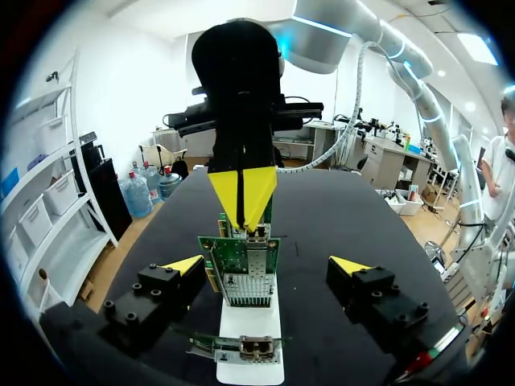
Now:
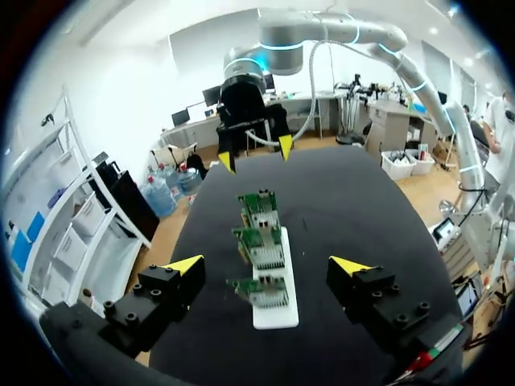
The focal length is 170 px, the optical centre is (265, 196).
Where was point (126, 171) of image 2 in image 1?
[110, 159]
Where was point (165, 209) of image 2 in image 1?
[140, 210]
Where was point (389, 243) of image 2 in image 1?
[398, 279]
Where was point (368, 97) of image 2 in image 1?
[367, 133]
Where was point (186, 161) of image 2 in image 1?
[171, 165]
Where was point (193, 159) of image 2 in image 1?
[179, 166]
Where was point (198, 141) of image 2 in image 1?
[188, 149]
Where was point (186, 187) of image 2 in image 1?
[165, 192]
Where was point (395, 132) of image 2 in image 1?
[388, 170]
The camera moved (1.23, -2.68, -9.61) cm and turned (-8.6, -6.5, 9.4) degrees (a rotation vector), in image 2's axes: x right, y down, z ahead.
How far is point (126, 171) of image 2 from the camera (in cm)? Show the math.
Match in image 1: (110, 159)
Lens distortion: too large to triangulate
Estimated depth: about 122.7 cm
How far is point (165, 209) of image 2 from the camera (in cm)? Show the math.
Match in image 1: (140, 210)
Lens distortion: too large to triangulate
Estimated depth: about 168.7 cm
